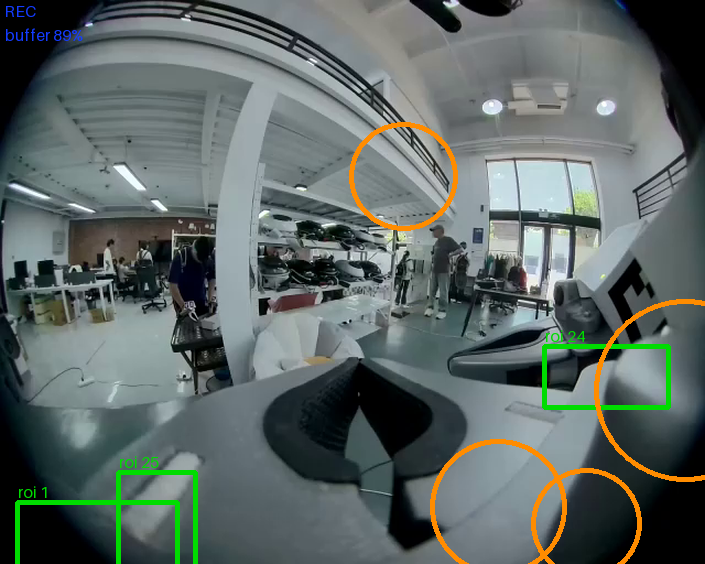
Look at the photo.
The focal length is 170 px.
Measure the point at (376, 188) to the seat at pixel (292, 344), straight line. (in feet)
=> 11.0
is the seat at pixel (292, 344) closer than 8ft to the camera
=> yes
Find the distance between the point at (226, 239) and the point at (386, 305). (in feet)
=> 6.9
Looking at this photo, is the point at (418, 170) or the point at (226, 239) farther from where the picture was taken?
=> point at (418, 170)
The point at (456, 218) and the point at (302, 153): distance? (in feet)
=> 14.3
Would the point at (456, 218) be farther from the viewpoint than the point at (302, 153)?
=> yes
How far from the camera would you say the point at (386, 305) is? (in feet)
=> 7.9
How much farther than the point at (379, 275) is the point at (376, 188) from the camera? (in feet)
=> 3.7
